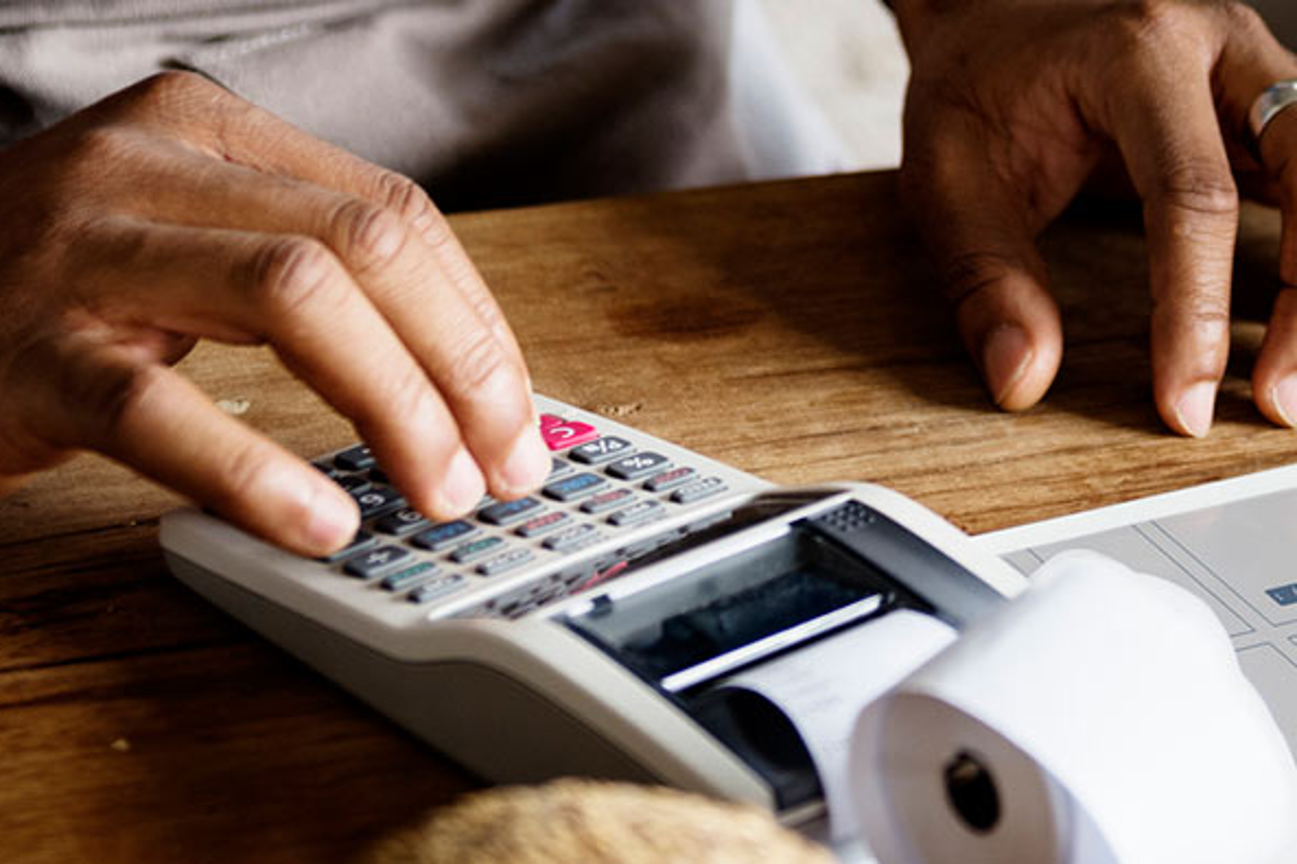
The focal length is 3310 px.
camera-to-calculator at (596, 609) distance	63.7 centimeters
d(the paper roll at (1075, 771), the calculator at (596, 609))	12.0 centimeters
the spot at pixel (204, 648) z-depth	69.1 centimeters
